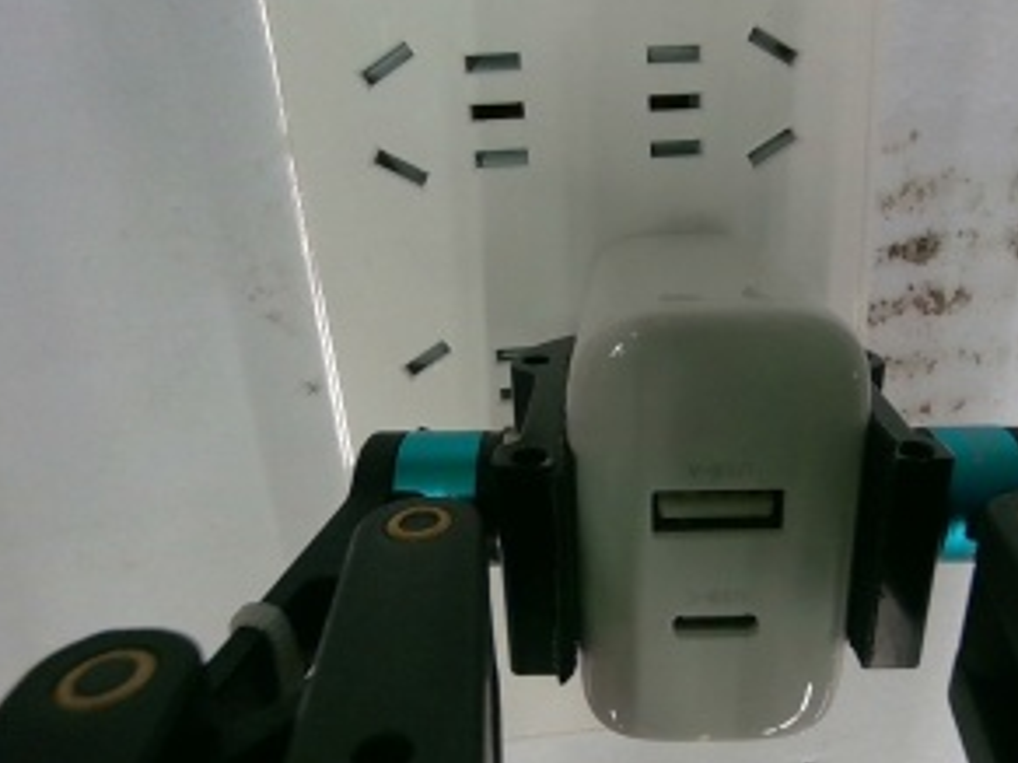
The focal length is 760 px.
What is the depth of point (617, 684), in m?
0.091
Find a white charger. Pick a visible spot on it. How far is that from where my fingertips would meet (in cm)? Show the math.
Where the fingertips would meet: at (674, 446), depth ≈ 11.2 cm
White charger: at (722, 386), depth ≈ 8.0 cm
Forward = object depth - fingertip depth = 8.0 - 11.2 = -3.2 cm
Right of the fingertips ≈ 0.2 cm
Down from the fingertips ≈ -0.8 cm
Distance = sqrt(forward^2 + right^2 + down^2) = sqrt((-3.2)^2 + 0.2^2 + (-0.8)^2) = 3.3 cm
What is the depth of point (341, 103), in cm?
10.5
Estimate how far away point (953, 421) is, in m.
0.163
